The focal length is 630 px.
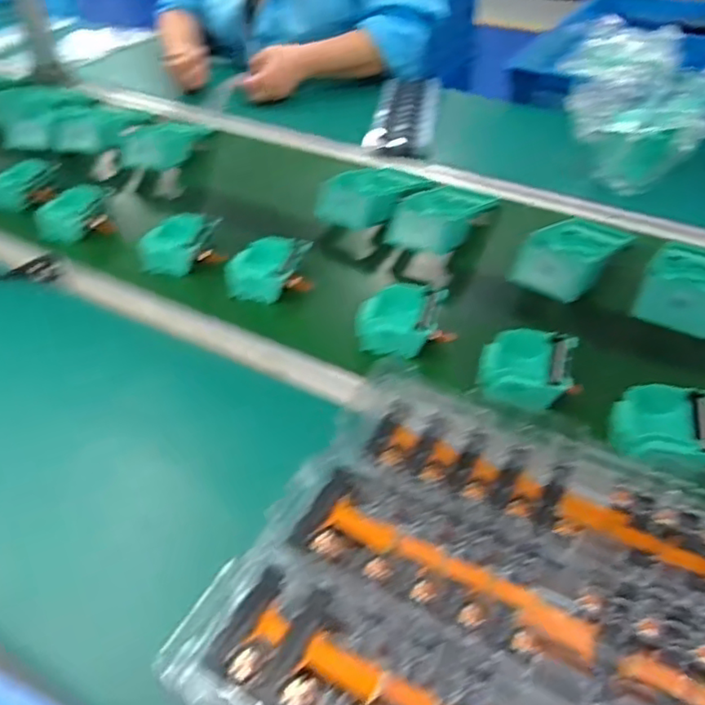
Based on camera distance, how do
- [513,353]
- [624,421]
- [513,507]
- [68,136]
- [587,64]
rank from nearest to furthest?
1. [513,507]
2. [624,421]
3. [513,353]
4. [68,136]
5. [587,64]

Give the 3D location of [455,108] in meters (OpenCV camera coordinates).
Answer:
(0.199, -0.470, 1.199)

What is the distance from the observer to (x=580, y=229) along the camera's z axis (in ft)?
2.700

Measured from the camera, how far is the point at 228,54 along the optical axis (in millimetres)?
1274

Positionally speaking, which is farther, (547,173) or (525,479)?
(547,173)

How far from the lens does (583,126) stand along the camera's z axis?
97.8 centimetres

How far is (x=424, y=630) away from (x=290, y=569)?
89mm

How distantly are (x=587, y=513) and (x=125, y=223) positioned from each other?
2.634 feet

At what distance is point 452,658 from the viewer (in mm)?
352

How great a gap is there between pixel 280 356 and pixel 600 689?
0.425 m

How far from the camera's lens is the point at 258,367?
659 mm

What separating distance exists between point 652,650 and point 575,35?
5.734 feet

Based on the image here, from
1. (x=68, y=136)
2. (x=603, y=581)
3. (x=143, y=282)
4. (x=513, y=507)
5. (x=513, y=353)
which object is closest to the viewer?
(x=603, y=581)

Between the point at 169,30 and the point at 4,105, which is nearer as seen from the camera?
the point at 4,105

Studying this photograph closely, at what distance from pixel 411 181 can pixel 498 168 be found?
0.331 m

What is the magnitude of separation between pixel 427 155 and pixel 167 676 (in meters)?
0.845

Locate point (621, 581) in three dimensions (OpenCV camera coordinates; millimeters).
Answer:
(165, 140, 378)

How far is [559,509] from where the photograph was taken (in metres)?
0.435

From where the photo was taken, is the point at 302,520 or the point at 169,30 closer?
the point at 302,520

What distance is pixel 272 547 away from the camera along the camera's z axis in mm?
400

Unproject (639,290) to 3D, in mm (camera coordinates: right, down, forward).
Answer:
(312, -68, 670)

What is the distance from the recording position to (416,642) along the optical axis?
1.182 feet

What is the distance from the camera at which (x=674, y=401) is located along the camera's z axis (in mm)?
550
